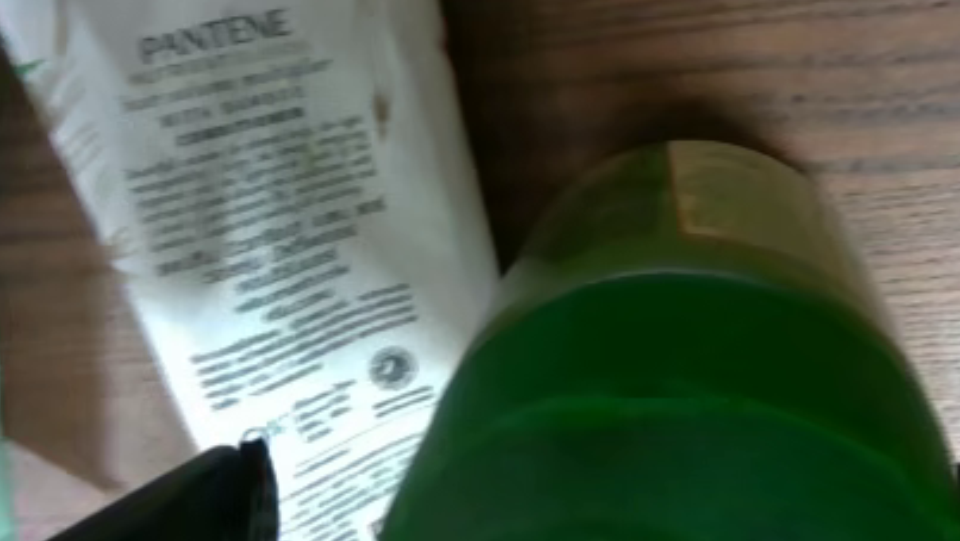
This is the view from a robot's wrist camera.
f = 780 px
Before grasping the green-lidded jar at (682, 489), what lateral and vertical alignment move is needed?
right 0.8 centimeters, up 2.4 centimeters

